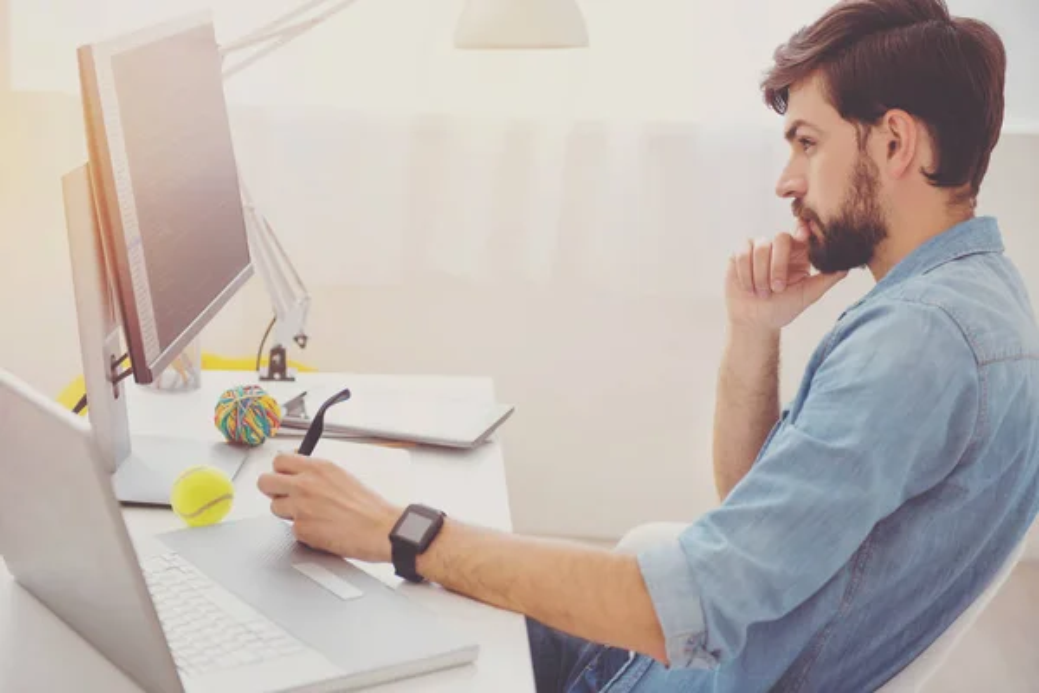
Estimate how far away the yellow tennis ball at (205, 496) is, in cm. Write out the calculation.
Endpoints: (170, 496), (234, 496)
True size: about 6.2 cm
Apparent size = 234 - 170 = 64 px
Focal length: about 1300 px
Depth = focal length * true size / apparent size = 1300 * 6.2 / 64 = 125.9 cm
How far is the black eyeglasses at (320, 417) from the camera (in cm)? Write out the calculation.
Endpoints: (344, 388), (299, 454)
True size: about 8.2 cm
Apparent size = sqrt((344 - 299)^2 + (454 - 388)^2) = 80 px
Depth = focal length * true size / apparent size = 1300 * 8.2 / 80 = 133.2 cm
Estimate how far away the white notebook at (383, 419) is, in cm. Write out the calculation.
Endpoints: (288, 412), (496, 430)
True size: about 26.5 cm
Apparent size = sqrt((496 - 288)^2 + (430 - 412)^2) = 209 px
Depth = focal length * true size / apparent size = 1300 * 26.5 / 209 = 164.8 cm
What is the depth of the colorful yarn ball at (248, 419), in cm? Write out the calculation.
Endpoints: (213, 416), (282, 416)
True size: about 8.0 cm
Apparent size = 282 - 213 = 69 px
Depth = focal length * true size / apparent size = 1300 * 8.0 / 69 = 150.7 cm
